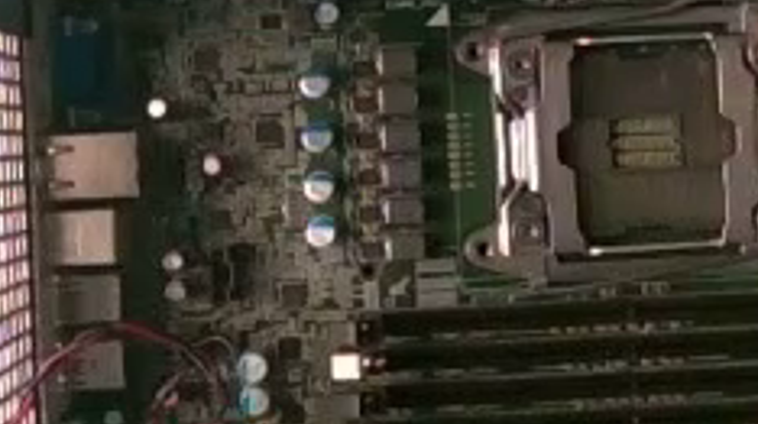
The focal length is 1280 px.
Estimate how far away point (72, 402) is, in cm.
34.1
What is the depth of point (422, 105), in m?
0.363
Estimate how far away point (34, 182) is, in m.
0.324
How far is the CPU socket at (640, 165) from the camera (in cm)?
36.0
